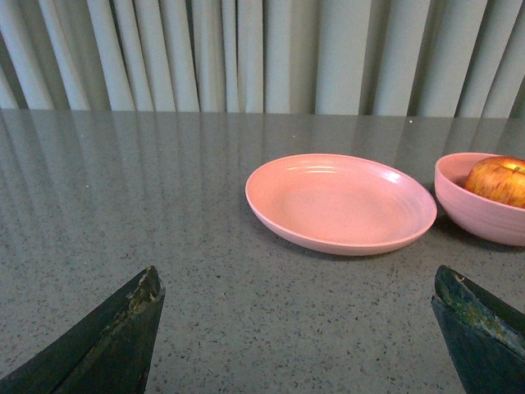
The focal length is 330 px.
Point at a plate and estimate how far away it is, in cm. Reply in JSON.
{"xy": [340, 201], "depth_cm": 37.0}
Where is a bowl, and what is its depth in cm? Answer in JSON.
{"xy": [481, 216], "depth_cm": 28.0}
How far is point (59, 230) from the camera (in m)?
0.320
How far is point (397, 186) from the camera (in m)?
0.374
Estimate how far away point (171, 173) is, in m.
0.438
